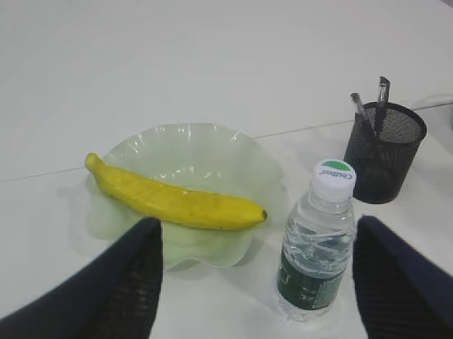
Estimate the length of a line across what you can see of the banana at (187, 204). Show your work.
Real size: about 17.9 cm
Opposite edges: (94, 176), (255, 225)
Size in pixels = sqrt((255 - 94)^2 + (225 - 176)^2) = 168 px
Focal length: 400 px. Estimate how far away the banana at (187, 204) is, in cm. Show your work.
Distance = focal length * real size / size in pixels = 400 * 17.9 / 168 = 42.6 cm
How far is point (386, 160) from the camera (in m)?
0.474
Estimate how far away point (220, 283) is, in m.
0.424
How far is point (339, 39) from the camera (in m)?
0.890
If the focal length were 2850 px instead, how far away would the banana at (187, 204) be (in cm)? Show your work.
Distance = focal length * real size / size in pixels = 2850 * 17.9 / 168 = 303.7 cm
